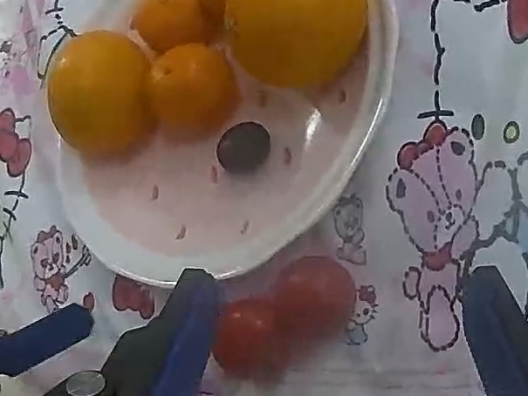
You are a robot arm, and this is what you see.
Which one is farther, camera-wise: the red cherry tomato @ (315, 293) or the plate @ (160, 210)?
It's the plate.
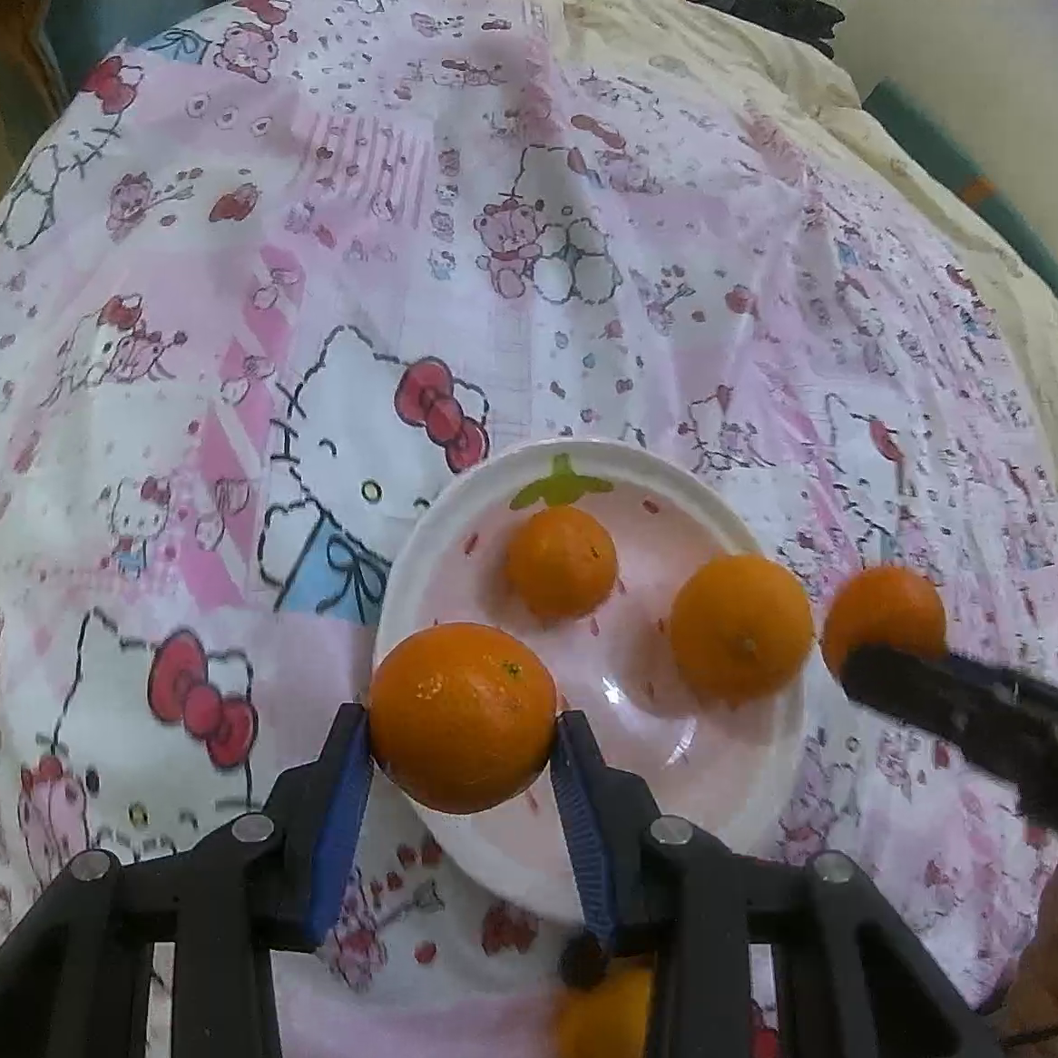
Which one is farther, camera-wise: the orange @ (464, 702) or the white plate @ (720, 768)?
It's the white plate.
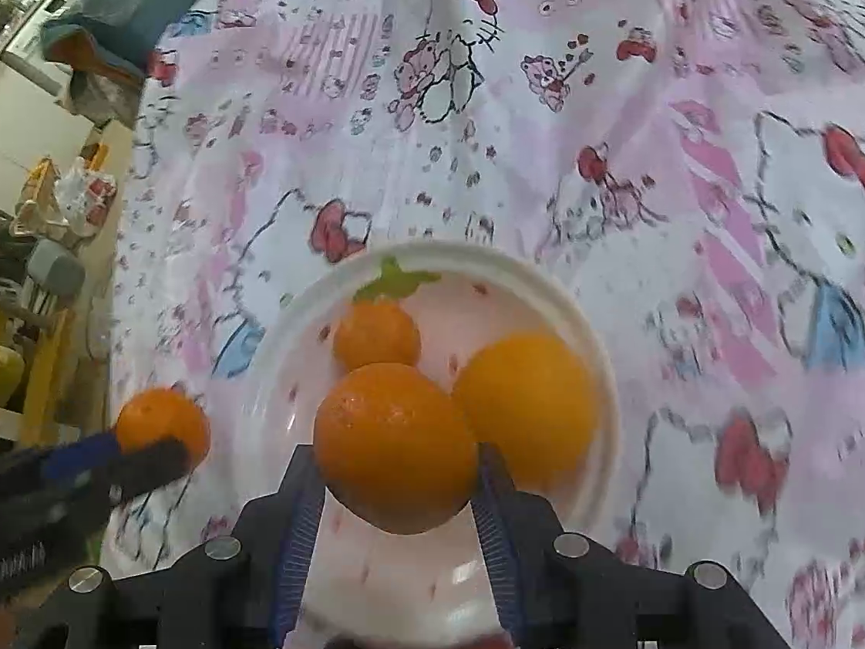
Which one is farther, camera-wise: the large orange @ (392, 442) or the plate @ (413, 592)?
It's the plate.
